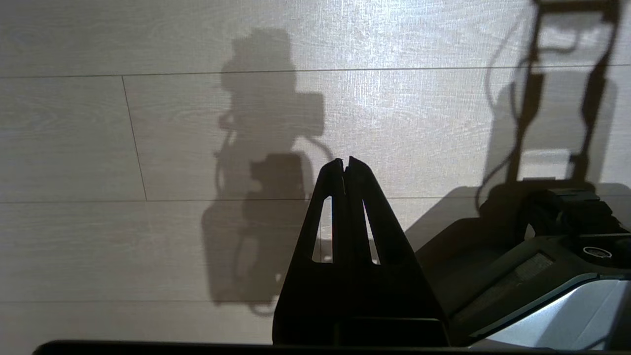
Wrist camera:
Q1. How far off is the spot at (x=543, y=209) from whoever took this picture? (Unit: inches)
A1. 17.1 inches

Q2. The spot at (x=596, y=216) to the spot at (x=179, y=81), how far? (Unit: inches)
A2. 22.5 inches

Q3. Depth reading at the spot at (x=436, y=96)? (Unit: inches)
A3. 18.2 inches

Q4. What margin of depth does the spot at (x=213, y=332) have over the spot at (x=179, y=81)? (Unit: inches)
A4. 5.6 inches

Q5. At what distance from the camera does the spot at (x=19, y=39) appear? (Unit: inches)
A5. 17.6 inches

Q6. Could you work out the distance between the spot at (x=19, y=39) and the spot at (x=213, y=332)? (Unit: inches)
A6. 21.8 inches

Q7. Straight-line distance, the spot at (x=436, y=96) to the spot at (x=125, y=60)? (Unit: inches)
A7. 17.6 inches

